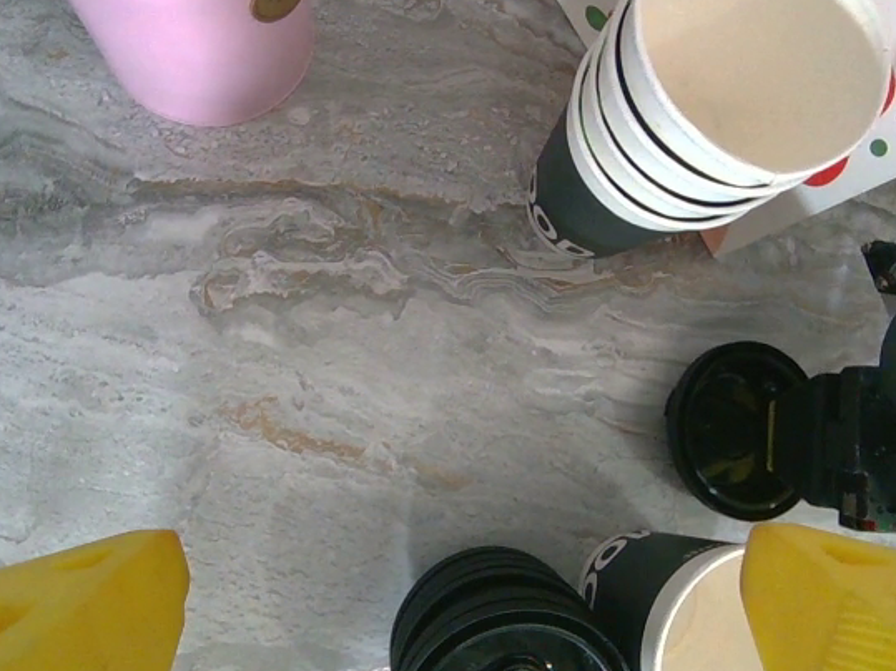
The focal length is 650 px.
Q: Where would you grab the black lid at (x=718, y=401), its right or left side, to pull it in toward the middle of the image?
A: Left.
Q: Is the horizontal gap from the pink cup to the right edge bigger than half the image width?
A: Yes.
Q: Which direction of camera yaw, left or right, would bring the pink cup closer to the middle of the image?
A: Left.
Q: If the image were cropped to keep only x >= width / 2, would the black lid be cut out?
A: No.
